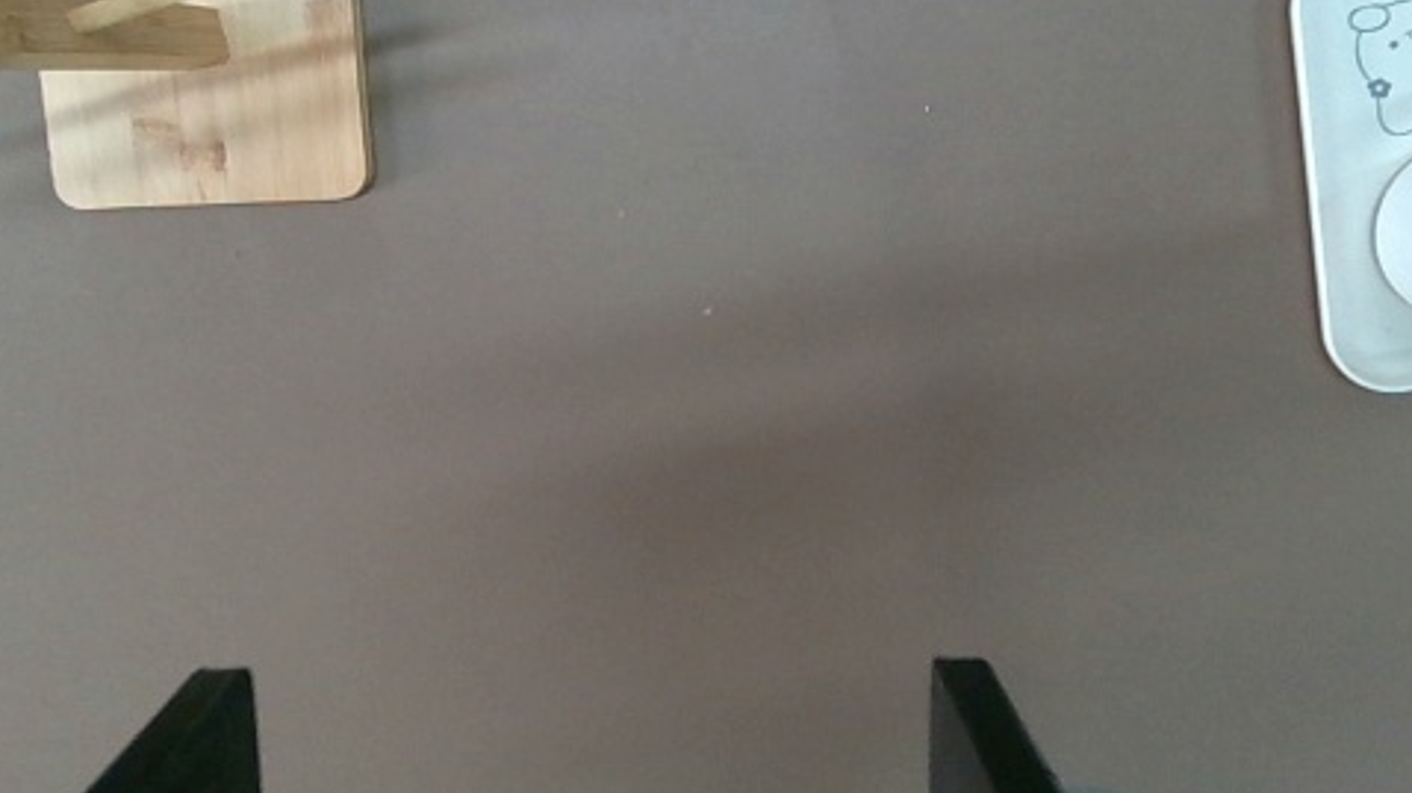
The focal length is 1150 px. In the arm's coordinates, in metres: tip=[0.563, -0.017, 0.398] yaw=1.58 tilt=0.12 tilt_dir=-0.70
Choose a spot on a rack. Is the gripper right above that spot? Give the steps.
Rack: pixel (196, 39)
Spot straight below the gripper: (714, 240)
Error right in the picture ≈ -0.237 m
Error up in the picture ≈ 0.101 m
Picture right, in the arm's axes = (cos(yaw), sin(yaw)) = (cos(1.58), sin(1.58)) = (-0.009, 1.000)
Picture up, in the arm's axes = (-sin(yaw), cos(yaw)) = (-1.000, -0.009)
Move = error right × picture right + error up × picture up = -0.237 × (-0.009, 1.000) + 0.101 × (-1.000, -0.009) = (-0.099, -0.238) m
Target = tip + move = (0.563, -0.017) + (-0.099, -0.238) = (0.464, -0.255) m
Distance to move = √((-0.099)² + (-0.238)²) = 0.258 m
Lined up (within 0.02 m)? 0.258 ≥ 0.02, so no
